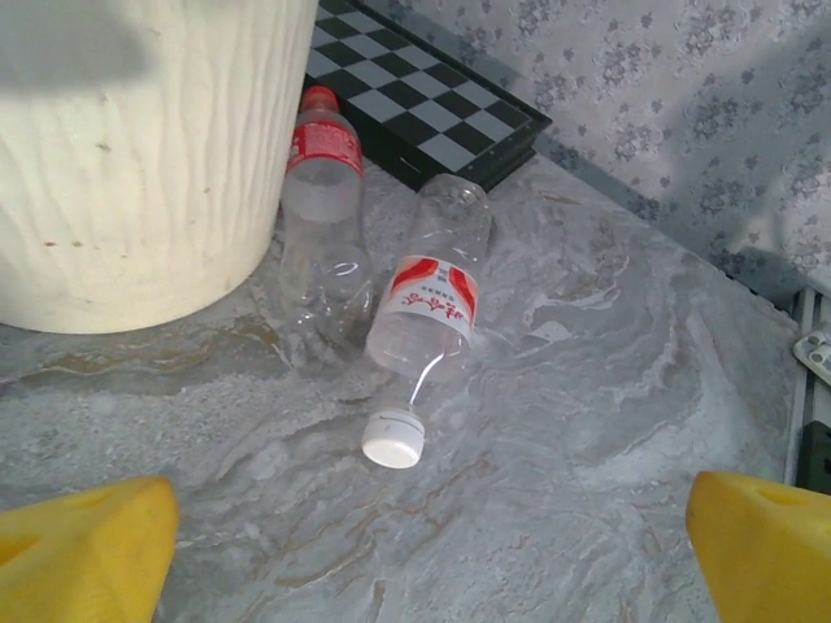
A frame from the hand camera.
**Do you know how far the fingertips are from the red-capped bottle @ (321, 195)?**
29.4 cm

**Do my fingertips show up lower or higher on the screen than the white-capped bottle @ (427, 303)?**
lower

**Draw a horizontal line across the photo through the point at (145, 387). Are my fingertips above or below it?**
below

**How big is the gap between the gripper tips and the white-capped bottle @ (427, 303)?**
20.7 cm

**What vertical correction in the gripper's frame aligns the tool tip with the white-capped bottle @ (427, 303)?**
down: 5.1 cm

